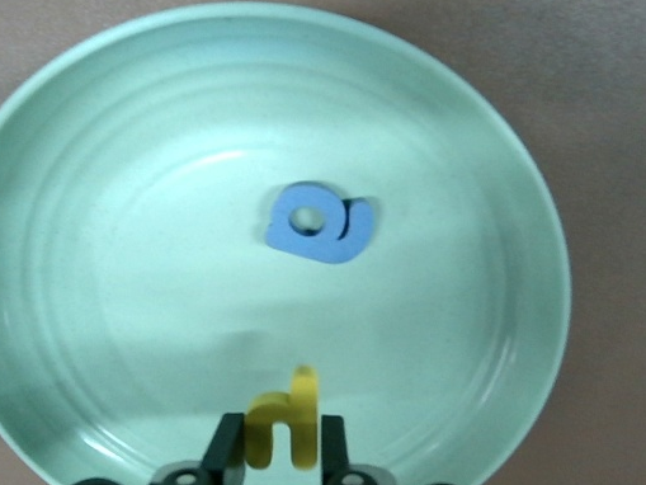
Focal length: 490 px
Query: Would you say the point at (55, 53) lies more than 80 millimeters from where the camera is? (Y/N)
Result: Y
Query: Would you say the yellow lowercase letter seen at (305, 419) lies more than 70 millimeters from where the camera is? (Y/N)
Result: Y
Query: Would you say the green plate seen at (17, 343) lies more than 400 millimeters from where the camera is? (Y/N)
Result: N
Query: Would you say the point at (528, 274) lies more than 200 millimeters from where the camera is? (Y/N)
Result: N
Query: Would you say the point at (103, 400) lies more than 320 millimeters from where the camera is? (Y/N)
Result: N
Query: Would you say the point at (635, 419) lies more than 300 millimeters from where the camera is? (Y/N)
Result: N
